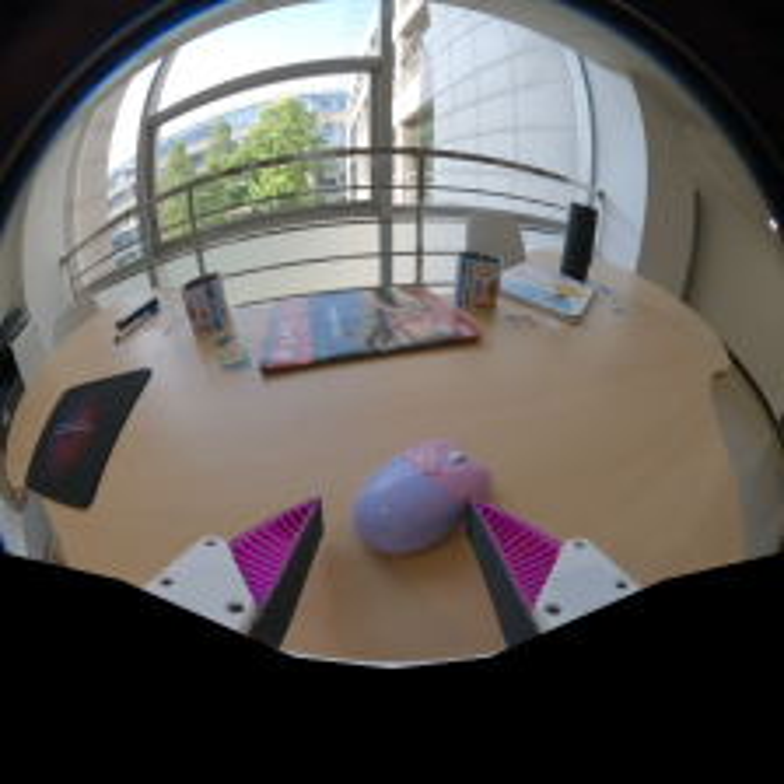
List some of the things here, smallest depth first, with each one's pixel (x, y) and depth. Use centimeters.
purple computer mouse: [418, 495]; 17.4 cm
colorful board game box: [379, 320]; 42.5 cm
white illustrated booklet: [530, 285]; 55.8 cm
black cylindrical speaker: [579, 243]; 59.7 cm
white chair: [495, 232]; 129.9 cm

